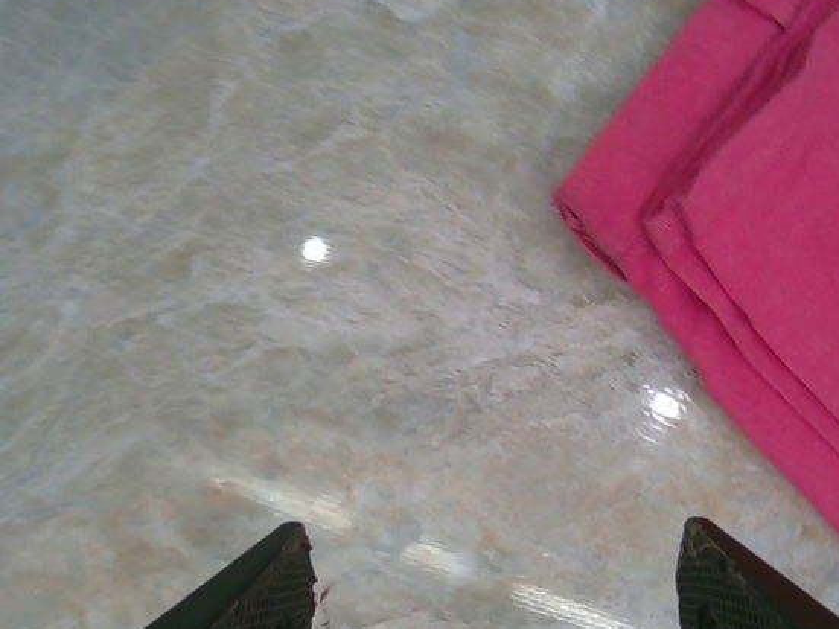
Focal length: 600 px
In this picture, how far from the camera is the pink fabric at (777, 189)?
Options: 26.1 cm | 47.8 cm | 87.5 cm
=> 26.1 cm
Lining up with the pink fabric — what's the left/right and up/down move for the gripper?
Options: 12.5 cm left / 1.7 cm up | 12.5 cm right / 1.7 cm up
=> 12.5 cm right / 1.7 cm up
